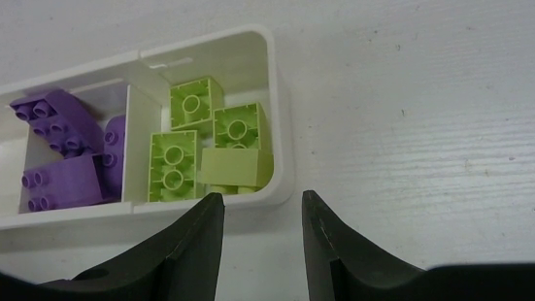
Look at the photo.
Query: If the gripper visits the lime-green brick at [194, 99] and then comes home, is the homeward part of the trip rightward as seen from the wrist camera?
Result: Yes.
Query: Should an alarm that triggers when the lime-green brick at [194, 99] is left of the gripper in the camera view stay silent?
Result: No.
